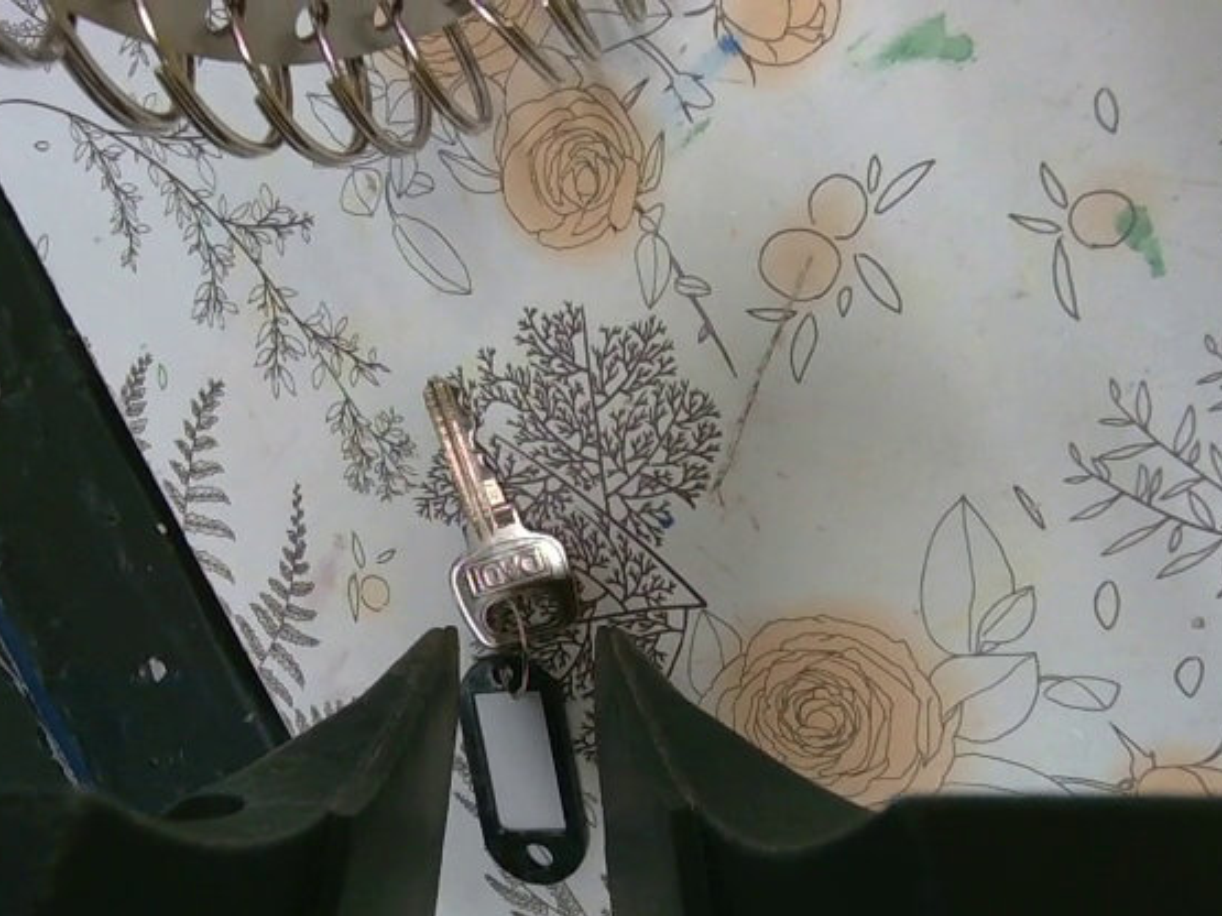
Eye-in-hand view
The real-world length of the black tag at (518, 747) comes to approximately 4.9 cm.
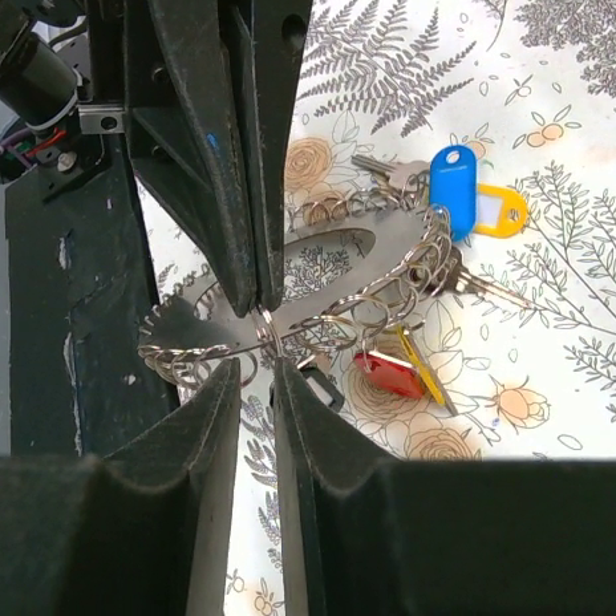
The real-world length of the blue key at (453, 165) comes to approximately 4.2 cm.
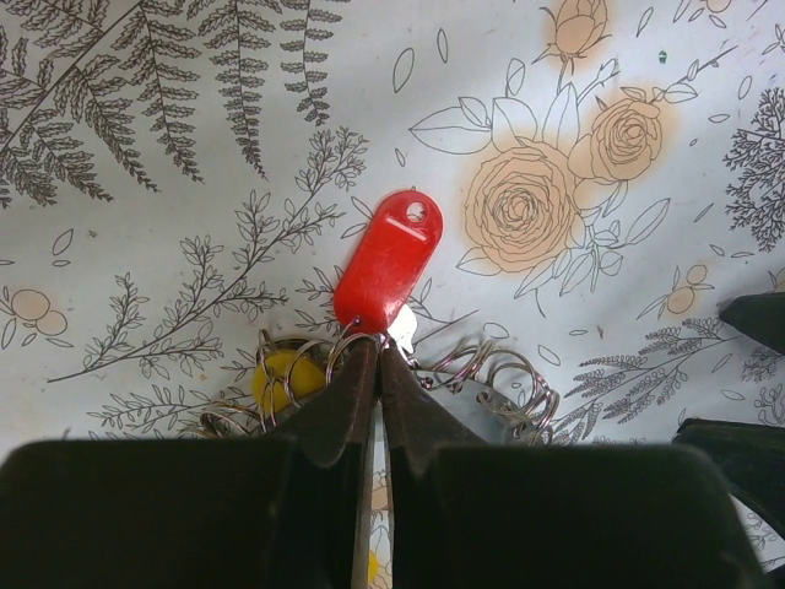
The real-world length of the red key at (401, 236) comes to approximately 4.8 cm.
